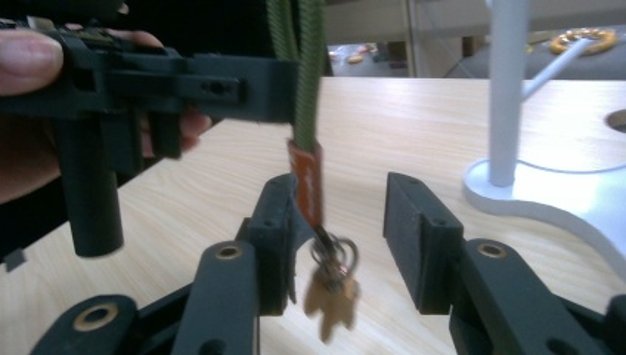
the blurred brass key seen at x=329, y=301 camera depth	142 millimetres.
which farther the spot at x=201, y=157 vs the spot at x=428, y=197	The spot at x=201, y=157.
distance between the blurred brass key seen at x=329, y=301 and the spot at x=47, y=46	139 millimetres.
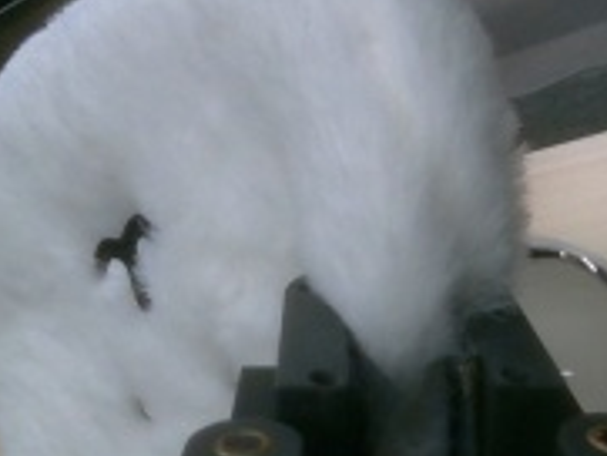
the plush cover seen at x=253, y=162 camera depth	109 millimetres.
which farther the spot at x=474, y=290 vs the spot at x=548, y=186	The spot at x=548, y=186.
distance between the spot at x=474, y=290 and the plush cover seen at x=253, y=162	38 millimetres.
